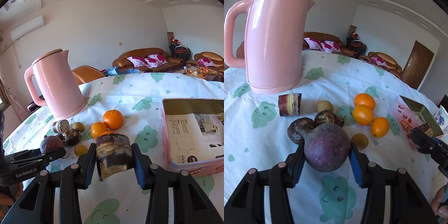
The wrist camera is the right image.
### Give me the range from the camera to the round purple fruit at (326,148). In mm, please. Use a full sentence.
Measured from the camera, the round purple fruit at (326,148) is 83 millimeters away.

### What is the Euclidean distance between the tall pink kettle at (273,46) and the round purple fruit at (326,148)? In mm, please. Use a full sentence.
The actual distance between the tall pink kettle at (273,46) and the round purple fruit at (326,148) is close to 192 millimeters.

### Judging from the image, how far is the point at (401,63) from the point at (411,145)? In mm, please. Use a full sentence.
The actual distance between the point at (401,63) and the point at (411,145) is close to 4331 millimeters.

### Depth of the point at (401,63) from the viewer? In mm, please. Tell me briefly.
The point at (401,63) sits 3200 millimeters from the camera.

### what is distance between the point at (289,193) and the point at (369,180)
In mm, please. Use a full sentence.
The direct distance between the point at (289,193) and the point at (369,180) works out to 87 millimeters.

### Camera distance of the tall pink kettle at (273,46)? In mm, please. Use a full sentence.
The estimated depth of the tall pink kettle at (273,46) from the camera is 140 millimeters.

